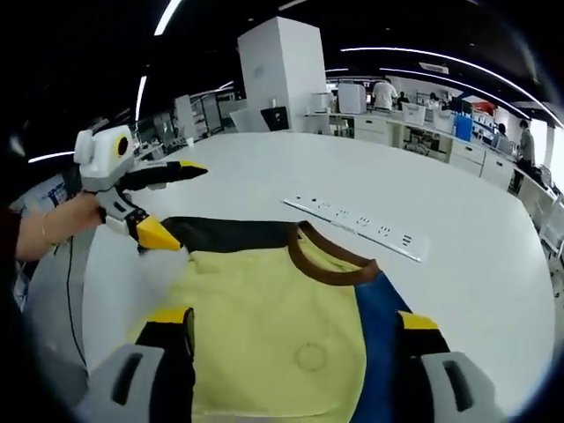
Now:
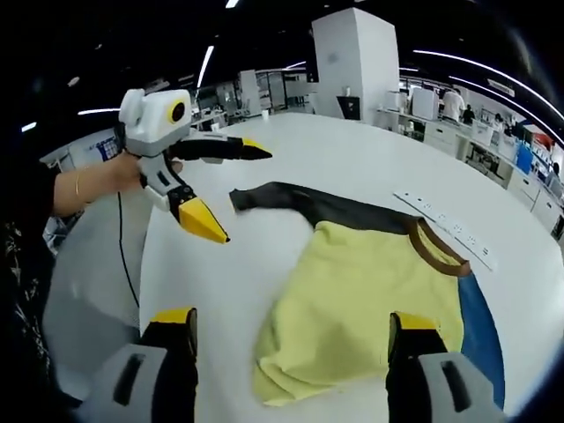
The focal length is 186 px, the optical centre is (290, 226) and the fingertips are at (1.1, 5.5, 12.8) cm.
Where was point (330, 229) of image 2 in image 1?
[199, 258]
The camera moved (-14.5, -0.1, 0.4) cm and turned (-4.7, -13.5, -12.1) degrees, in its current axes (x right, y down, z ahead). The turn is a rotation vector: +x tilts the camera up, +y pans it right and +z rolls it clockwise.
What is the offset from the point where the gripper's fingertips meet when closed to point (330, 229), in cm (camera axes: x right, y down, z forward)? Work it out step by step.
In image 1: (199, 258)
Lens distortion: too large to triangulate
Estimated depth ~ 28.8 cm
Right of the camera = (x - centre x) * depth / focal length = (330 - 290) * 28.8 / 186 = 6.2 cm
Down from the camera = (y - centre y) * depth / focal length = (229 - 226) * 28.8 / 186 = 0.5 cm
From the fingertips = (right, down, depth) - fingertips = (6.2, 0.5, 28.8) - (1.1, 5.5, 12.8) = (5.1, -5.0, 16.0) cm
Between the fingers? no
